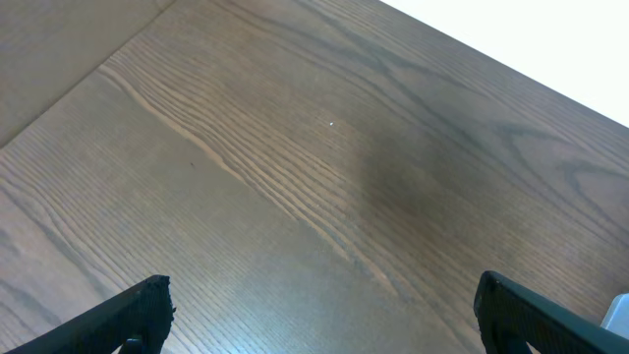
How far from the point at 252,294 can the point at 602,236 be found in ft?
1.34

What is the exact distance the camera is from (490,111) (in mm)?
429

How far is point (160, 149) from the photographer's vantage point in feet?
1.36

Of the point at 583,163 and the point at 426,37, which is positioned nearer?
the point at 583,163

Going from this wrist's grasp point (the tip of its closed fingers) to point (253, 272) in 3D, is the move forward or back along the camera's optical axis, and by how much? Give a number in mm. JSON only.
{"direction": "forward", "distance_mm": 265}

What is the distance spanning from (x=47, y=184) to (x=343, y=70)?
16.45 inches

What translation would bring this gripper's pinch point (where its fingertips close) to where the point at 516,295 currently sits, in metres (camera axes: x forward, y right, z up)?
(-0.018, 0.050, 0.005)

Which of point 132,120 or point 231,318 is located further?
point 132,120

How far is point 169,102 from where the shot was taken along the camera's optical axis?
442mm

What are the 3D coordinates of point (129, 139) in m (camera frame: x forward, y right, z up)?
(0.423, -0.250, 0.052)

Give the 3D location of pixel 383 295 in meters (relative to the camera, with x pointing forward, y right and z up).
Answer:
(0.349, 0.074, -0.129)

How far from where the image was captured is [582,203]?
383mm

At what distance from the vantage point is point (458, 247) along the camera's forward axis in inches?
14.43

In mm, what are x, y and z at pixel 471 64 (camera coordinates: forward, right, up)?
(457, 223, 163)

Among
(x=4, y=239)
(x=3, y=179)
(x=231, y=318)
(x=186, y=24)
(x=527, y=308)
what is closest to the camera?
(x=527, y=308)

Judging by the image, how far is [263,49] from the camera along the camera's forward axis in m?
0.47

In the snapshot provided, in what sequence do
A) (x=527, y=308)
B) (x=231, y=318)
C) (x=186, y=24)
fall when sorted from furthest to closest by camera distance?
1. (x=186, y=24)
2. (x=231, y=318)
3. (x=527, y=308)

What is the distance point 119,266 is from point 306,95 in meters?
0.31

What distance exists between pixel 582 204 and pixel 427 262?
20.8cm

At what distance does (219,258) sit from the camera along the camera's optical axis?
0.37 meters

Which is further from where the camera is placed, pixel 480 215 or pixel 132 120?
pixel 132 120

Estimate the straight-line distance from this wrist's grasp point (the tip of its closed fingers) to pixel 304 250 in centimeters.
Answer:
27.8

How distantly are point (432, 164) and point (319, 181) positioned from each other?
145 millimetres

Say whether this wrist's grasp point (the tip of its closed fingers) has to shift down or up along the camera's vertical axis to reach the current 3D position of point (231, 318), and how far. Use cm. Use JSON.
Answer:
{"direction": "down", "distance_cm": 11.8}

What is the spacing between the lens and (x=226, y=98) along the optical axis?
1.452 ft

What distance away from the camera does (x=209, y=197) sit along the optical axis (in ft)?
1.29

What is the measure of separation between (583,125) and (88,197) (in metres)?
0.65
